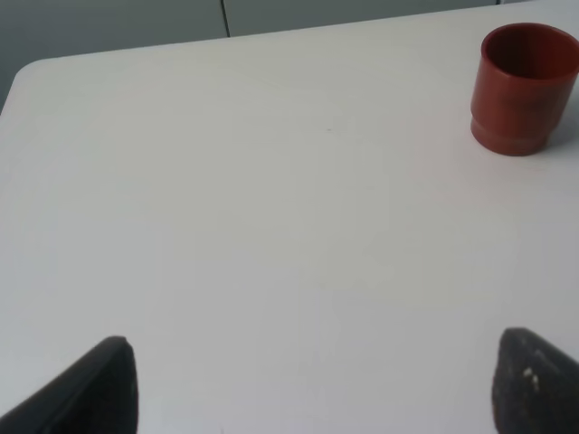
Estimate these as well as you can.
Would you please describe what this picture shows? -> A dark red cup stands near the far right of a mostly bare white tabletop, with two dark, blurry gripper tips at the bottom corners.
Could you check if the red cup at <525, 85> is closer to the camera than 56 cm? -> yes
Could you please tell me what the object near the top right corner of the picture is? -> A dark red cup
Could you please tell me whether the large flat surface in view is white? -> Yes, it is white.
